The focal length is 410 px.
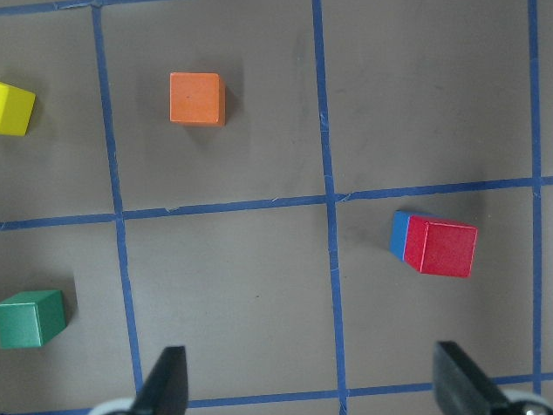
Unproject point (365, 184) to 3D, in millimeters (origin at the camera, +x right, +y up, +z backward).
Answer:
(102, 26, -465)

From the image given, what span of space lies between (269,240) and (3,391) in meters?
0.380

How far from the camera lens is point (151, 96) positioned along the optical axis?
45.5 centimetres

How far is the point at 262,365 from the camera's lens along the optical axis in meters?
0.490

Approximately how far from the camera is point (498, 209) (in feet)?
1.532

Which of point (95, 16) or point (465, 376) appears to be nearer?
point (465, 376)

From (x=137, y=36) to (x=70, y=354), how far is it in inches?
15.04

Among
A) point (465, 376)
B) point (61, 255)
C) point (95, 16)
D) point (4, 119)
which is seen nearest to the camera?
point (465, 376)

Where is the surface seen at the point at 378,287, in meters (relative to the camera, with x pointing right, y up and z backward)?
(0.121, -0.094, -0.478)

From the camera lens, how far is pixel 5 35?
44.9 cm

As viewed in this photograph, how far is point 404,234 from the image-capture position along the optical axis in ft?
1.412

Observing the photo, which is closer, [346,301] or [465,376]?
[465,376]

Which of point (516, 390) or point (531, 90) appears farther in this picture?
point (516, 390)

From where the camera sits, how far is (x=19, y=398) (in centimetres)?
49.7

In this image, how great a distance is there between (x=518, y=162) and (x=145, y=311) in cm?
46.7

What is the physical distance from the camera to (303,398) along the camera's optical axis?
49.4 cm

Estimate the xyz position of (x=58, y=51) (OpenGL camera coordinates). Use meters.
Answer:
(-0.243, 0.174, -0.450)

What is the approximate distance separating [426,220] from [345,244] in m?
0.112

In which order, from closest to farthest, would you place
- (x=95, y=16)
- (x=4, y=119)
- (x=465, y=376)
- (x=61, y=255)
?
(x=465, y=376), (x=4, y=119), (x=95, y=16), (x=61, y=255)

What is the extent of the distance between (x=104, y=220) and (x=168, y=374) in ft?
1.268

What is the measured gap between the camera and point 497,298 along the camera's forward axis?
0.479 meters

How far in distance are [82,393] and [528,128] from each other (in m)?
0.612

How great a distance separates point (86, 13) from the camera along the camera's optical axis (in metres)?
0.446
